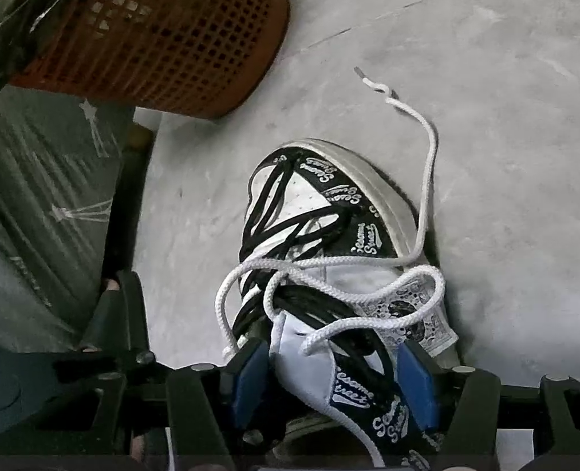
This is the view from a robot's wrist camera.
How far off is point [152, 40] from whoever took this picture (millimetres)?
342
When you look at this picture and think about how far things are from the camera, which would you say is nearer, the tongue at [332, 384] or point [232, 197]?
tongue at [332, 384]
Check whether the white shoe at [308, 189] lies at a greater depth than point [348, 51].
no
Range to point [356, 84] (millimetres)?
325
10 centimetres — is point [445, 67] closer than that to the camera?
no
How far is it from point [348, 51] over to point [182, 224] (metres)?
0.279
